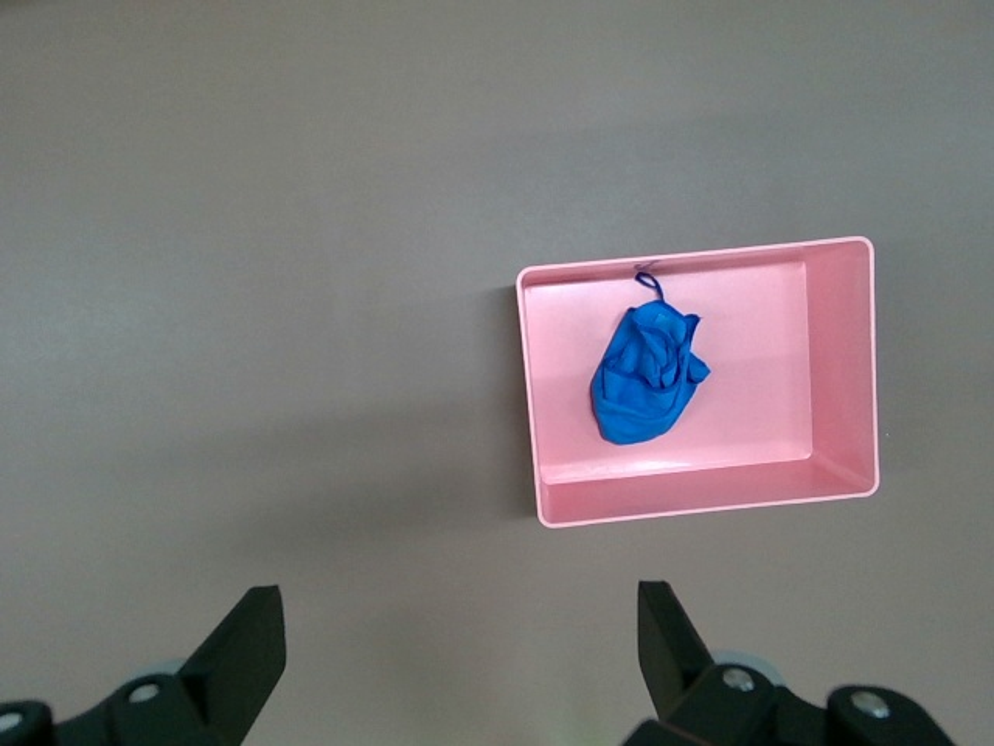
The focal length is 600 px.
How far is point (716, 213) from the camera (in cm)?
62.6
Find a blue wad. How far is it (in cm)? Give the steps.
Location: (645, 378)
Edge pixels: (621, 443), (678, 313)
Apparent size = √((678 - 621)² + (443 - 313)²) = 142 px
Actual size ≈ 14.9 cm
Distance from the camera = focal length × actual size / apparent size = 600 × 14.9 / 142 = 63.0 cm
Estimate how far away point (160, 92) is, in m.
0.61
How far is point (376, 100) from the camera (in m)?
0.61
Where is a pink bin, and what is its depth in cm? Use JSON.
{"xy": [847, 375], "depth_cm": 58.5}
